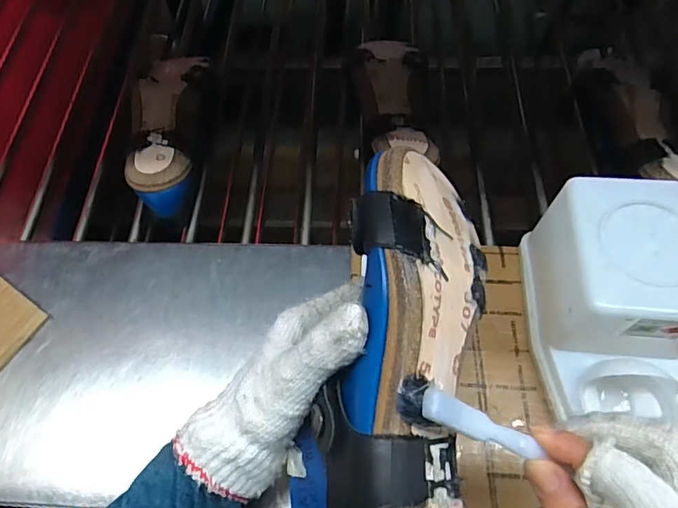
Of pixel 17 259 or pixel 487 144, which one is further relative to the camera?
pixel 487 144

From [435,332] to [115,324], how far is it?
0.319 metres

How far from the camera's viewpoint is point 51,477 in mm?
365

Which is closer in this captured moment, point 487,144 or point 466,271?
point 466,271

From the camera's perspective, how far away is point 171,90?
541 mm

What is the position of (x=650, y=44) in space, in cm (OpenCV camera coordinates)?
(87.5, -59.1, 143.2)

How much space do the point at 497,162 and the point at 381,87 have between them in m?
0.613

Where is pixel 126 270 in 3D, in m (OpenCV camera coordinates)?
(-0.205, 0.016, 0.453)

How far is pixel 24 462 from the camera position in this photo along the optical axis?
374mm

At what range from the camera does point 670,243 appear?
34.3cm

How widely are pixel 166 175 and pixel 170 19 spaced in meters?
0.894

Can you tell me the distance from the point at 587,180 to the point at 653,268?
0.243 feet

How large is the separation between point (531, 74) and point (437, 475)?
1.002 metres

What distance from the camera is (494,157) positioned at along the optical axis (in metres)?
1.072

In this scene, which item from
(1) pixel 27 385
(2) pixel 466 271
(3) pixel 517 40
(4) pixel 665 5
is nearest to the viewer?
(2) pixel 466 271

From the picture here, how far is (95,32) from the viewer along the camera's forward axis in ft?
2.606

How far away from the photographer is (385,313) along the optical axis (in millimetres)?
224

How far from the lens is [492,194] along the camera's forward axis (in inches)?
43.06

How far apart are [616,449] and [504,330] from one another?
0.195m

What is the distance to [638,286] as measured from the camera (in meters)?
0.326

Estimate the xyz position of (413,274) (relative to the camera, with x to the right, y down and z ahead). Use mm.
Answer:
(34, 9, 226)

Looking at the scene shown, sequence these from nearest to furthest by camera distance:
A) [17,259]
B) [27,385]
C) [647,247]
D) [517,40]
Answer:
[647,247] → [27,385] → [17,259] → [517,40]

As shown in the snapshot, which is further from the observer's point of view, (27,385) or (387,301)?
(27,385)
